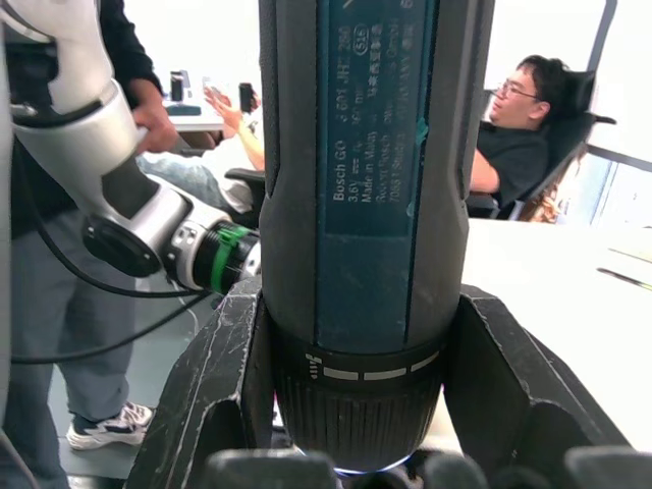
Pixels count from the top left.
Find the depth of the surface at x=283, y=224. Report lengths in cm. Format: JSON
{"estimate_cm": 6.6}
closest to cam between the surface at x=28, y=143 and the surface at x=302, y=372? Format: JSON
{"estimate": "surface at x=302, y=372"}
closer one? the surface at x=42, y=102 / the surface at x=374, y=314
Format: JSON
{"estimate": "surface at x=374, y=314"}
